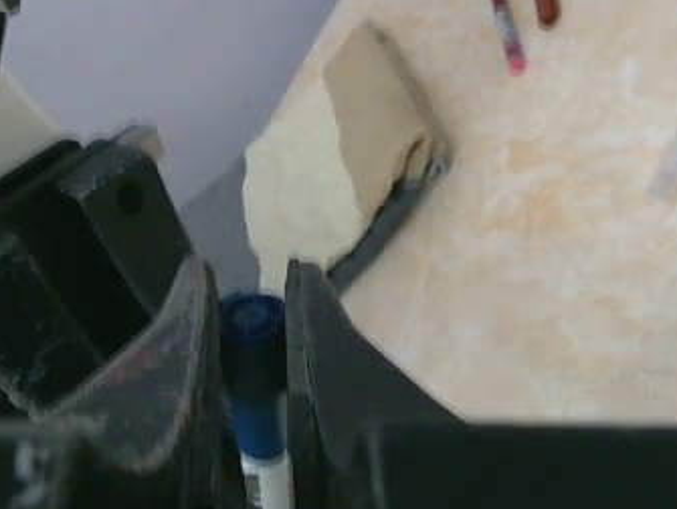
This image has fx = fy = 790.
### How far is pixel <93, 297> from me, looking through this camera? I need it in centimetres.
Estimated at 18.2 centimetres.

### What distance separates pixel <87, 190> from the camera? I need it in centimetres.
The camera is 16.8 centimetres from pixel <87, 190>.

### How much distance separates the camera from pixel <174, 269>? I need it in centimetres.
The camera is 18.3 centimetres from pixel <174, 269>.

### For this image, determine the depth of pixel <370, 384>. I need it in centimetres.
That's 9.3 centimetres.

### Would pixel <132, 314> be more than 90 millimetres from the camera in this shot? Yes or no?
Yes.

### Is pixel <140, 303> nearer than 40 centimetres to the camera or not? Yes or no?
Yes.

